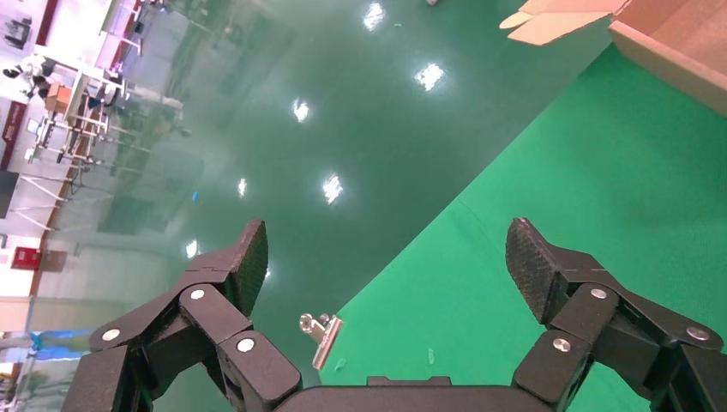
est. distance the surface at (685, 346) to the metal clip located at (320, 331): 486 millimetres.
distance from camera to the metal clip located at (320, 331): 531 millimetres.
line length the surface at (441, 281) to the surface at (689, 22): 298 millimetres.
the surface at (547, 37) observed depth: 341 millimetres.
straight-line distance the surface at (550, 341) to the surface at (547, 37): 342 millimetres.
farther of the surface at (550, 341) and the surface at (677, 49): The surface at (677, 49).
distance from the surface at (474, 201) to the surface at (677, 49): 202 millimetres.
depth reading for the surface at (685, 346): 87 millimetres.
